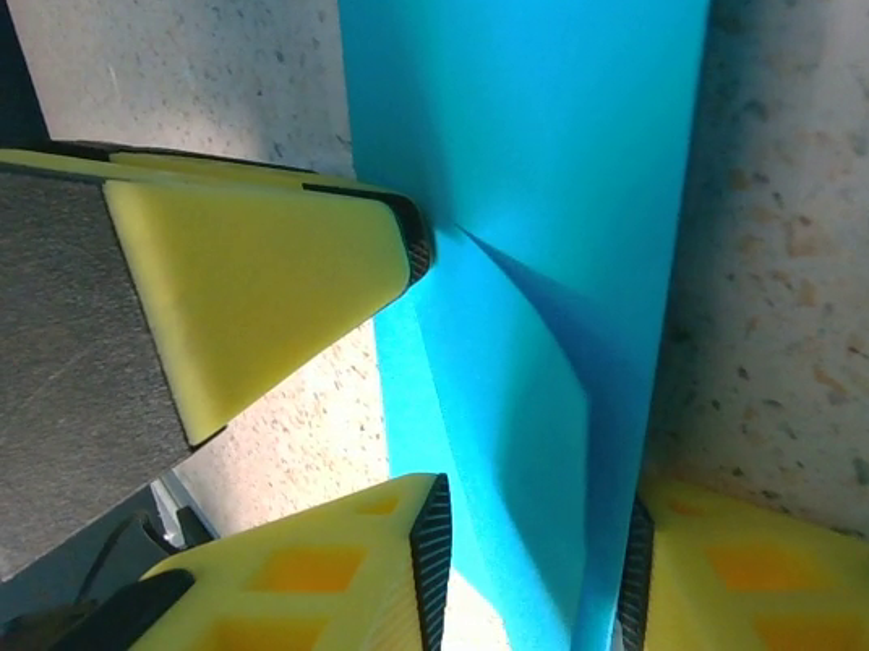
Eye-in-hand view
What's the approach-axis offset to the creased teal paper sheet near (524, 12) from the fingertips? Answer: The approach depth from the fingertips to the creased teal paper sheet near (524, 12) is about 1.0 inches.
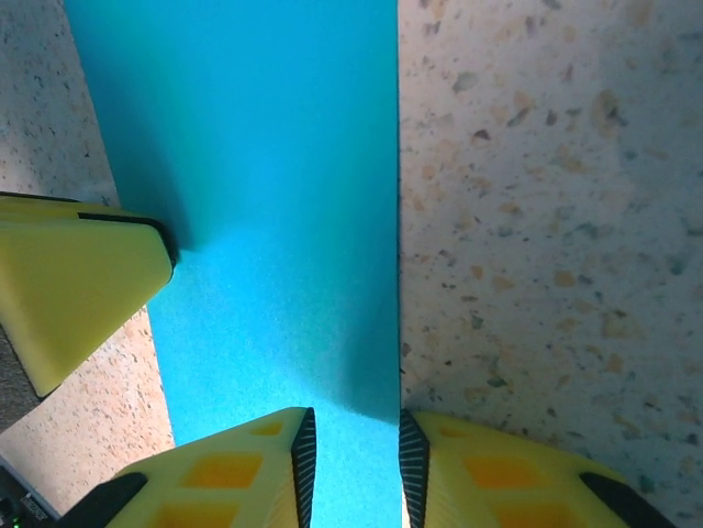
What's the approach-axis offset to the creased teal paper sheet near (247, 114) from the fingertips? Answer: The approach depth from the fingertips to the creased teal paper sheet near (247, 114) is about 1.1 inches.
